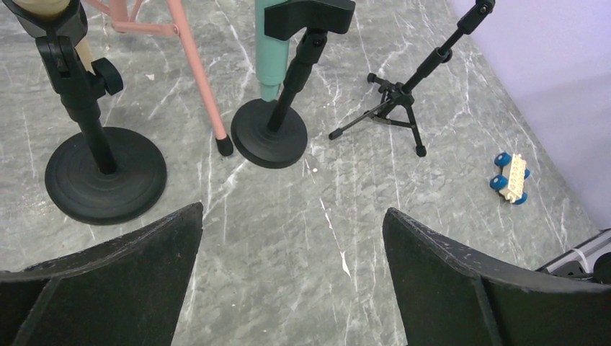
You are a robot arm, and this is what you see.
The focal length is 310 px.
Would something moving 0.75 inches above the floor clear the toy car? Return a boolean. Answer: false
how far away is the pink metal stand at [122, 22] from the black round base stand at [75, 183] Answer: 7.9 inches
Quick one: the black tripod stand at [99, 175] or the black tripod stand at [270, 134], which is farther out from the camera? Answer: the black tripod stand at [270, 134]
